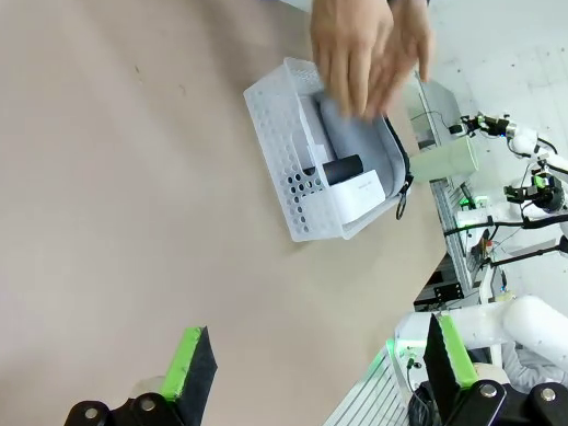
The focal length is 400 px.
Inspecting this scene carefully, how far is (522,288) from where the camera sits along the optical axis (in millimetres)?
2587

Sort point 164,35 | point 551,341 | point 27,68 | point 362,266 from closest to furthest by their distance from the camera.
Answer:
point 27,68
point 164,35
point 362,266
point 551,341

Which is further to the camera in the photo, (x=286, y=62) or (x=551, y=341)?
(x=551, y=341)

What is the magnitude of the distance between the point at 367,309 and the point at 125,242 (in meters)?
0.402

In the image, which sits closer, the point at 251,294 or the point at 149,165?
the point at 149,165

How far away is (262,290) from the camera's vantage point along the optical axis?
411mm

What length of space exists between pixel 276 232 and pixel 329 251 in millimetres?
115

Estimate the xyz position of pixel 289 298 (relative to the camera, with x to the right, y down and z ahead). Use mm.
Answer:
(6, 97, 445)

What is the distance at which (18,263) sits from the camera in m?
0.222

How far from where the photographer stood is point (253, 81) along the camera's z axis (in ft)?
1.615

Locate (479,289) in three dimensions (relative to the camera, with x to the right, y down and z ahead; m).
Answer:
(1.014, 0.399, 1.866)

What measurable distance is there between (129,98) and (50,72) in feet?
0.259

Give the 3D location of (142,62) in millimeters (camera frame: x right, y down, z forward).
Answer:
(-137, -145, 350)

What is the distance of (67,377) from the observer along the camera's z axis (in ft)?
0.749

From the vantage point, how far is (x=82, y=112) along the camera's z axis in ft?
0.941

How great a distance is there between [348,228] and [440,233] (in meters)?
0.668

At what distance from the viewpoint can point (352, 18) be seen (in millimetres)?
350

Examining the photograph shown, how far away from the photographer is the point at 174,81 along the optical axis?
37.8 centimetres

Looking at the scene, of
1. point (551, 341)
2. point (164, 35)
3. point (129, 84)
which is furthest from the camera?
point (551, 341)

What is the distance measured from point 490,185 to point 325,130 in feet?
7.424

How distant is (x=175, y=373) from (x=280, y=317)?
327 mm

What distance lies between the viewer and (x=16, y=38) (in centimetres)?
24.3

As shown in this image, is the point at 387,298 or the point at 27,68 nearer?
the point at 27,68
